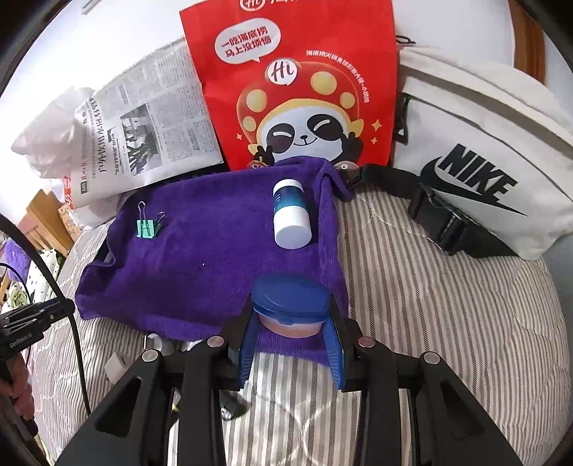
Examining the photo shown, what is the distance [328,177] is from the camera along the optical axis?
0.240m

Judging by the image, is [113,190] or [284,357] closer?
[284,357]

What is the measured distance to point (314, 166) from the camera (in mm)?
251

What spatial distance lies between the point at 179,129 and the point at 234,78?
0.358 feet

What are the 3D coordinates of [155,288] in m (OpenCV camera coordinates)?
(-0.159, 0.052, 0.220)

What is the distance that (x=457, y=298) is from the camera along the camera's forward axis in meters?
0.164

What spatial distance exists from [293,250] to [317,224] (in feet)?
0.131

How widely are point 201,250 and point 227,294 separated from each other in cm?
7.2

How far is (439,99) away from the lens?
6.24 inches

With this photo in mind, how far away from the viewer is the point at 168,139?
0.842ft

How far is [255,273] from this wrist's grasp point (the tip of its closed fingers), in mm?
93

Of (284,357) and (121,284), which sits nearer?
(284,357)

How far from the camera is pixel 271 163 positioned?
278mm

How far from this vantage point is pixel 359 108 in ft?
0.686

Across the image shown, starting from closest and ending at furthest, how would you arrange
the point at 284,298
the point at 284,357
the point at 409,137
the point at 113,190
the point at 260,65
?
1. the point at 284,298
2. the point at 284,357
3. the point at 260,65
4. the point at 409,137
5. the point at 113,190

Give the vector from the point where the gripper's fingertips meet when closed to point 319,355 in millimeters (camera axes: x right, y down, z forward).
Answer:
(19, 43, 11)

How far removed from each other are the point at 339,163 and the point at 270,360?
0.790 ft

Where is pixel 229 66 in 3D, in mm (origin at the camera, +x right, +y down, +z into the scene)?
(-71, -201, 185)

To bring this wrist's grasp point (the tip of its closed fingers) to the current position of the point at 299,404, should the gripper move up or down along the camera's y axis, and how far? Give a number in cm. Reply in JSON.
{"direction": "down", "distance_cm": 8.7}

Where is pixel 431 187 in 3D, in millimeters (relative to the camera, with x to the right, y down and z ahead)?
(173, -69, 227)

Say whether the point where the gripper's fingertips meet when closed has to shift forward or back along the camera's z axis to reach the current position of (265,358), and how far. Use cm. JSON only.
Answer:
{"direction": "forward", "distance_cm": 3.5}

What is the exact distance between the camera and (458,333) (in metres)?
0.144

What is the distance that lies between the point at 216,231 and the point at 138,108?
226 mm

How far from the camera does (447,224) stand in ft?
0.603

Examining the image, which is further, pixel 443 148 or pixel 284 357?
pixel 443 148

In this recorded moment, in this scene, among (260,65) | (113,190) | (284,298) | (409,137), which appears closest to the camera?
(284,298)

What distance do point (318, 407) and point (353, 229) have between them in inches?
7.12
